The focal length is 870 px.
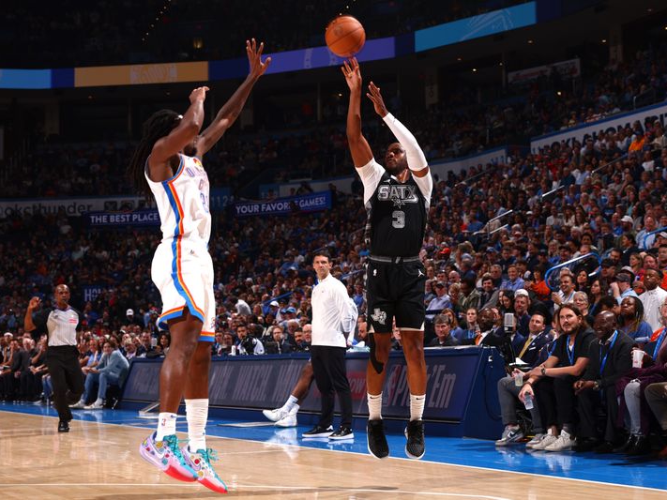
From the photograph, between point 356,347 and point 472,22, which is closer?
point 356,347

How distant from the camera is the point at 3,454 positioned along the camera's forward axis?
28.1 ft

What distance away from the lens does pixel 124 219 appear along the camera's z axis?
34.1 m

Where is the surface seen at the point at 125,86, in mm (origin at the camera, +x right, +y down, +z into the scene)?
(-9575, -7505, 40205)

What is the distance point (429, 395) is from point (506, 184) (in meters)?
12.3

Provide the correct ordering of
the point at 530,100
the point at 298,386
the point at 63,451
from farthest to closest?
the point at 530,100, the point at 298,386, the point at 63,451

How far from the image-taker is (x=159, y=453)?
5.14m

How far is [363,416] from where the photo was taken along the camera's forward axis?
1165cm

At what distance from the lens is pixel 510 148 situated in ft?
89.6

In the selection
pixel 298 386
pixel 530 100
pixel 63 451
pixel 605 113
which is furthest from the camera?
pixel 530 100

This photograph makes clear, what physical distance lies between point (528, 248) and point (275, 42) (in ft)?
83.3

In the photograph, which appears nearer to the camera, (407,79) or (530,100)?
(530,100)

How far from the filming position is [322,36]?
37633mm

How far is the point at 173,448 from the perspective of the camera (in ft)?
16.9

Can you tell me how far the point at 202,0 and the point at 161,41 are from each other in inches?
124

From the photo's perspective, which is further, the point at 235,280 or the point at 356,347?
the point at 235,280

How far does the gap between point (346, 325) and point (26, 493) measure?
5.73 meters

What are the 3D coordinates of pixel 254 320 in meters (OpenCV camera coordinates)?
(-1.68, 1.50, 18.58)

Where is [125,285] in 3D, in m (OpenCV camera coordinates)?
(-7.19, 1.23, 30.19)

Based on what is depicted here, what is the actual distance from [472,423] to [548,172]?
12.0 meters

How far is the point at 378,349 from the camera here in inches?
268

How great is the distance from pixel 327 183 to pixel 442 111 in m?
5.35

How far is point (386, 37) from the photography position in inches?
1366
